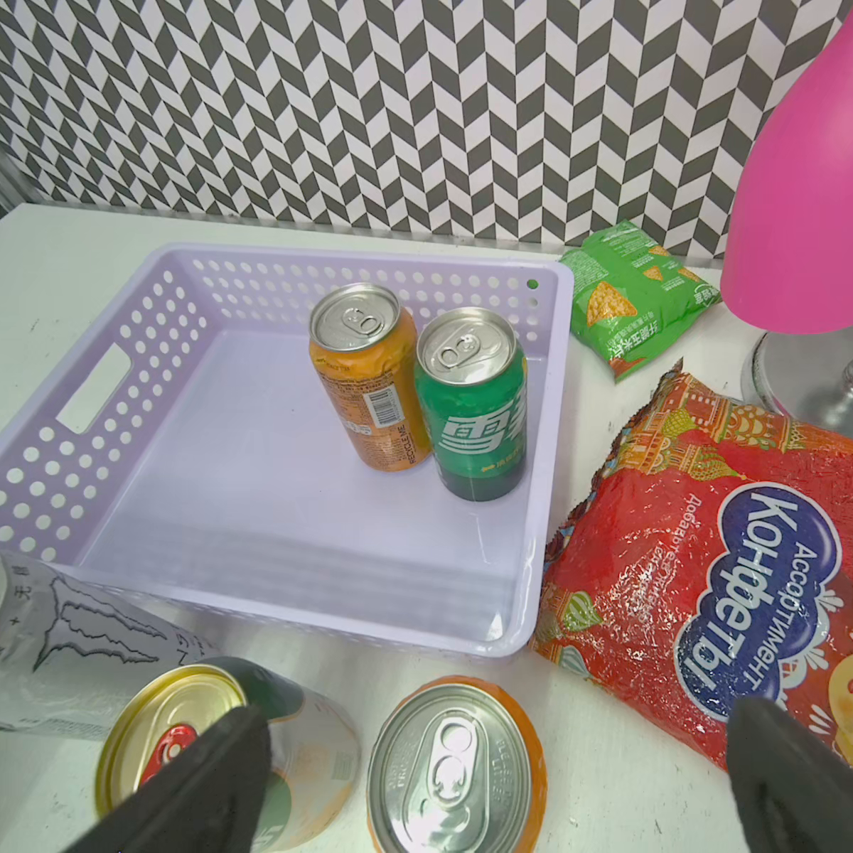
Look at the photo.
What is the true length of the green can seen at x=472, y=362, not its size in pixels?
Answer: 12.0 cm.
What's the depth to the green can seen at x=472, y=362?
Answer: 25.5 cm.
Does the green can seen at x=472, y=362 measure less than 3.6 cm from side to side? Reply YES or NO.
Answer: NO.
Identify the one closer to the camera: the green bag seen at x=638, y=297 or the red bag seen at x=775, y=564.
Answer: The red bag.
